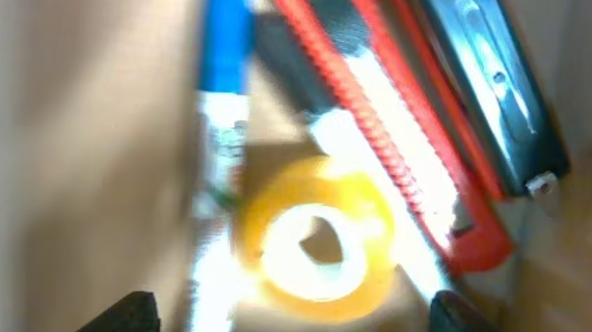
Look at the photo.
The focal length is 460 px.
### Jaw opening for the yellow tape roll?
~2.2 inches.

